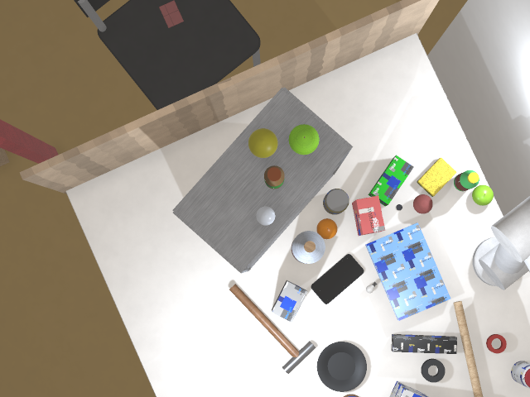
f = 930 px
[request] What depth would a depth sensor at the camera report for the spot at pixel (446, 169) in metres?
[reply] 2.71 m
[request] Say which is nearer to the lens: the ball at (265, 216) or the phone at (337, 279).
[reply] the ball
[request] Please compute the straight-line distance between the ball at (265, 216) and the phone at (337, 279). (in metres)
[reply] 0.70 m
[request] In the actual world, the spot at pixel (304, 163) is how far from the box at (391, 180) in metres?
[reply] 0.60 m
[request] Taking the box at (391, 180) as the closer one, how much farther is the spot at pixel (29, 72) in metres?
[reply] 1.06 m
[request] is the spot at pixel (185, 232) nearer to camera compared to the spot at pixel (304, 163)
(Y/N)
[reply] N
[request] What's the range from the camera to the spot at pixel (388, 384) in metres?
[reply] 2.69 m
